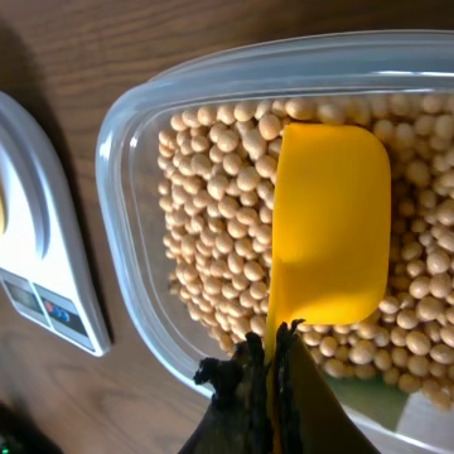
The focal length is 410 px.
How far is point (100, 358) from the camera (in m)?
0.379
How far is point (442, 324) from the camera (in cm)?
12.6
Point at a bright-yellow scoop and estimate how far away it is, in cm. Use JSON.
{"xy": [333, 170], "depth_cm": 11.0}
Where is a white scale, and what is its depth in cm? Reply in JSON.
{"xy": [37, 254], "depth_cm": 31.0}
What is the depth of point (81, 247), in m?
0.313
